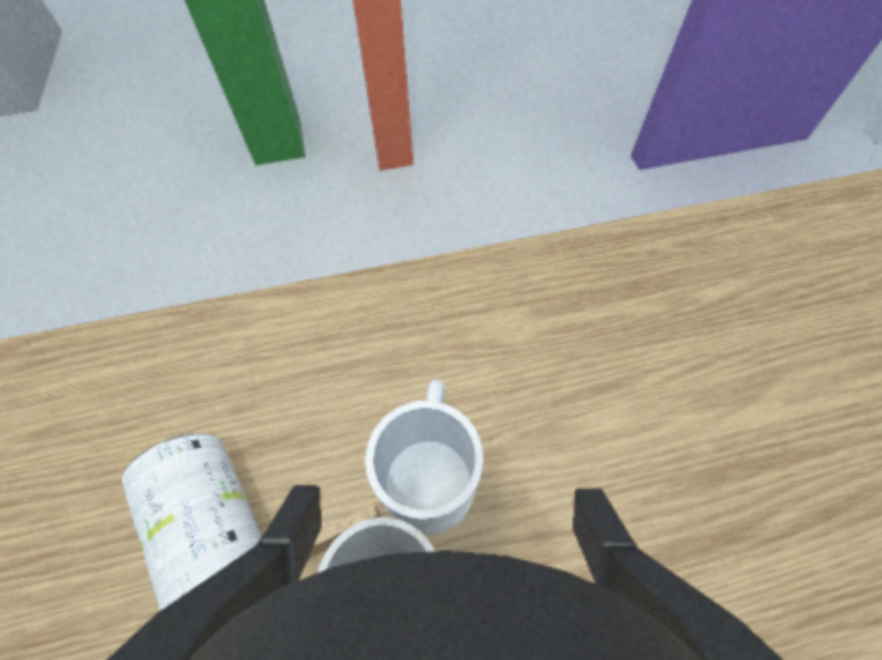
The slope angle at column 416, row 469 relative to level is 0 deg.
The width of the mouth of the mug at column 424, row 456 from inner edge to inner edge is 6.4 cm.
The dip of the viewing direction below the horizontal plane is 60 deg.
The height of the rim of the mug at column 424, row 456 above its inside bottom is 7.0 cm.
